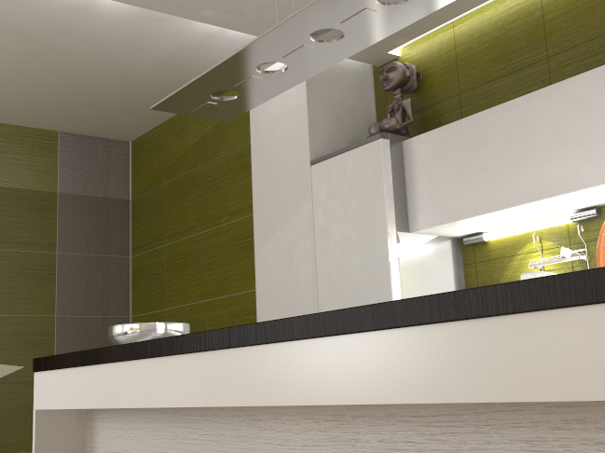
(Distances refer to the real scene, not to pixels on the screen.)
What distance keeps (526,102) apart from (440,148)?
0.48 metres

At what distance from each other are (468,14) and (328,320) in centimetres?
265

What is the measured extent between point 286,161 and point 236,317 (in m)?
0.93

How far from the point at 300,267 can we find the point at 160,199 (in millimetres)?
1665

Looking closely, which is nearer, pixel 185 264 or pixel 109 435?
pixel 109 435

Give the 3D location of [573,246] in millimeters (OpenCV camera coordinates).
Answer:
(1120, 82, 3420)

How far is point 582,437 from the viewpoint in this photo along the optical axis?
1.49 meters

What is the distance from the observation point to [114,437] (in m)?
3.09

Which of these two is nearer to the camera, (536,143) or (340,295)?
(536,143)

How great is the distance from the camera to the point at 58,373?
119 inches

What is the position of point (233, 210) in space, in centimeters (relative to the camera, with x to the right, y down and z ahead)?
(-39, -9, 472)

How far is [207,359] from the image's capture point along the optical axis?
85.6 inches

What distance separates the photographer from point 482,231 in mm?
3790

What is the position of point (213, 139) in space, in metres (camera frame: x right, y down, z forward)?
(-0.54, -0.53, 4.97)

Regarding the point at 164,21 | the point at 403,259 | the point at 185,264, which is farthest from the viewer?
the point at 185,264

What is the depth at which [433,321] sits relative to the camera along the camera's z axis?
4.98 feet

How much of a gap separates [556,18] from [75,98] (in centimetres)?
287

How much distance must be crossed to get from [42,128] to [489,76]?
313cm

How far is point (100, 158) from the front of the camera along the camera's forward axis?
577cm

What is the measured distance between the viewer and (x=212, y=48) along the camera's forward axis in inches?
172

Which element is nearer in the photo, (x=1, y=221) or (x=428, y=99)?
(x=428, y=99)

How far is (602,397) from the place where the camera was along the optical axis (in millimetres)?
1233

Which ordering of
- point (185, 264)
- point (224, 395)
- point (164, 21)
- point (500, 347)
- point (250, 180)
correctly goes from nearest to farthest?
point (500, 347)
point (224, 395)
point (164, 21)
point (250, 180)
point (185, 264)
